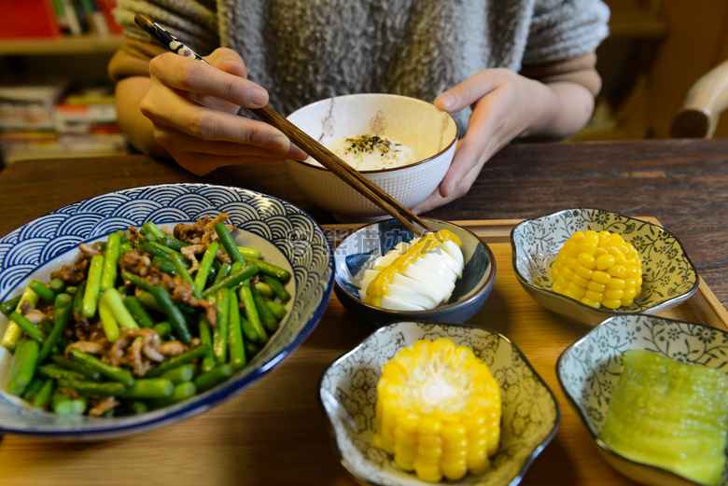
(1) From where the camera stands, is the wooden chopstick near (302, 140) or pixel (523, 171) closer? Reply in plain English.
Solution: The wooden chopstick near (302, 140), I think.
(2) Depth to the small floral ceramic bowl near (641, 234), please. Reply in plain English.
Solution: The camera is 13.5 inches from the small floral ceramic bowl near (641, 234).
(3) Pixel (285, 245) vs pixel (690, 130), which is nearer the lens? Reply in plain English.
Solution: Pretty sure it's pixel (285, 245).
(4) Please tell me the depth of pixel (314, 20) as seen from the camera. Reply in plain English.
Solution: Roughly 18.6 inches from the viewpoint.
